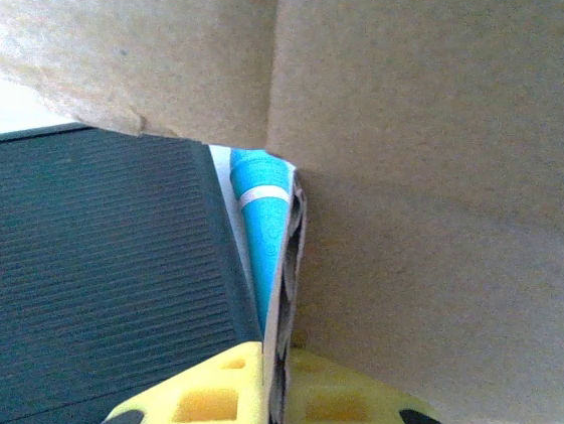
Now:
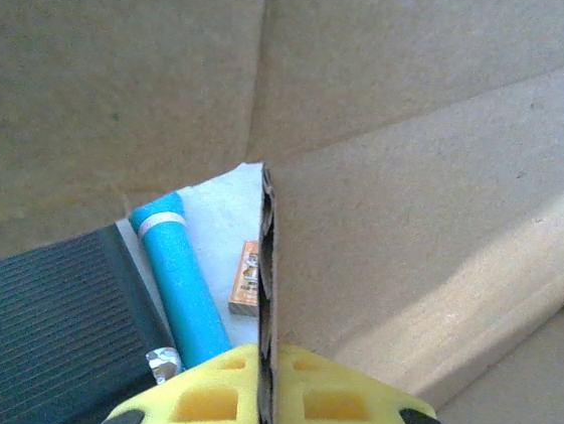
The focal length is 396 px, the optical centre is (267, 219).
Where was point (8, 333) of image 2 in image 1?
[113, 300]
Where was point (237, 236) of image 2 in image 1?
hidden
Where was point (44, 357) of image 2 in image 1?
[144, 335]
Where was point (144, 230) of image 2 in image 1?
[247, 199]
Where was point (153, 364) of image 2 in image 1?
hidden
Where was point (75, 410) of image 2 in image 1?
hidden
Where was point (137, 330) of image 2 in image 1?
[234, 331]
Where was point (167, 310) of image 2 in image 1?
[258, 296]
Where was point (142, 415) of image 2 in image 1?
on the gripper
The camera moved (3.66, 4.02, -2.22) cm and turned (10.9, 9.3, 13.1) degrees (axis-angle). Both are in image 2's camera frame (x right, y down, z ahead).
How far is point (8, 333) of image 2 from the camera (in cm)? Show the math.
In image 1: (113, 300)
Lens distortion: small
Without the rotation = (113, 300) rotated by (-10.9, -9.3, -13.1) degrees = (55, 440)
Disparity in y = 440 - 333 = 107 px
Pixels from centre = 440 - 219 = 221 px
Depth = (focal length * move down - pixels from centre * move ahead) / disparity = (396 * 4.02 - 221 * (-2.22)) / 107 = (1591.92 - (-490.62)) / 107 = 2082.54 / 107 = 19.5 cm
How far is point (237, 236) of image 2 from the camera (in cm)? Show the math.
In image 1: hidden, so can't triangulate
Depth by eye ≈ 33.7 cm
